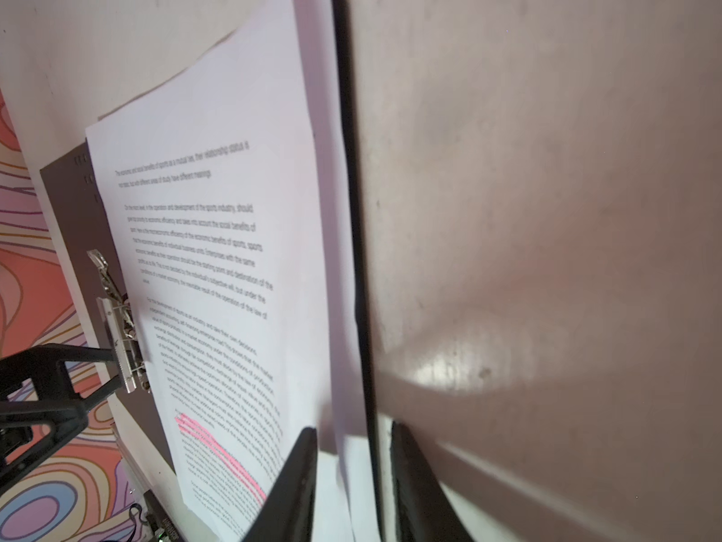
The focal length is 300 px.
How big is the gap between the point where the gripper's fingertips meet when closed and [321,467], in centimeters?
4.0

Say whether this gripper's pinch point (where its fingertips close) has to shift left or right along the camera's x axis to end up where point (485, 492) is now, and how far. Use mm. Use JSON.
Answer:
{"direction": "right", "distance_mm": 37}

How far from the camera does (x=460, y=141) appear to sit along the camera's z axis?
0.063 metres

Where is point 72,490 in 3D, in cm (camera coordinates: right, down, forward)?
(-55.6, 39.6, 56.8)

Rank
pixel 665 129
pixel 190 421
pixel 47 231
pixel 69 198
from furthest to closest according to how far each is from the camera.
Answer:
pixel 47 231
pixel 69 198
pixel 190 421
pixel 665 129

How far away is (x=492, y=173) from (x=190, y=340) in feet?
0.595

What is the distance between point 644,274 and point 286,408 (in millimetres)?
123

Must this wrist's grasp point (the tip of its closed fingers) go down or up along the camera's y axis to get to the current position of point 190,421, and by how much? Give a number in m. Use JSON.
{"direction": "down", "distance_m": 0.052}

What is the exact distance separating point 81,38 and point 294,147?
0.197 m

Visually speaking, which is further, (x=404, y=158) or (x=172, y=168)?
(x=172, y=168)

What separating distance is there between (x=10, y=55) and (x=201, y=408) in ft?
1.433

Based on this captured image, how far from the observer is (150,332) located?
0.740ft

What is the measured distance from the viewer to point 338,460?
0.379ft

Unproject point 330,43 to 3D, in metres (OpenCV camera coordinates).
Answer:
(-0.008, -0.052, 0.073)

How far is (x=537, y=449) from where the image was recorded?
7.1 centimetres

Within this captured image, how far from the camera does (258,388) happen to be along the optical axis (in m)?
0.140

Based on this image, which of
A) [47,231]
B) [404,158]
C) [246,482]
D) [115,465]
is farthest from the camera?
[115,465]

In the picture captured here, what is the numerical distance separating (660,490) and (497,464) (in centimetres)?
3.0

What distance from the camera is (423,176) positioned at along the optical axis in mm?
70

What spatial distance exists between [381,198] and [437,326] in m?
0.034

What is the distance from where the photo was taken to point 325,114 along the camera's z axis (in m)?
0.079

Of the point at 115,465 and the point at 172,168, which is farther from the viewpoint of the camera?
the point at 115,465

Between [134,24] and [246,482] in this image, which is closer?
[134,24]

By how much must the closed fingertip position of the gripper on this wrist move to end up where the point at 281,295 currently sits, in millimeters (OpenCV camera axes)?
(-25, -42, 16)

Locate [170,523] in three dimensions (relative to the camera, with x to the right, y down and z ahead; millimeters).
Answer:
(-268, 332, 419)

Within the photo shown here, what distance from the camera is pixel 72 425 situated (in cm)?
17.0

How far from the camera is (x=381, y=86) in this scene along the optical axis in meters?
0.069
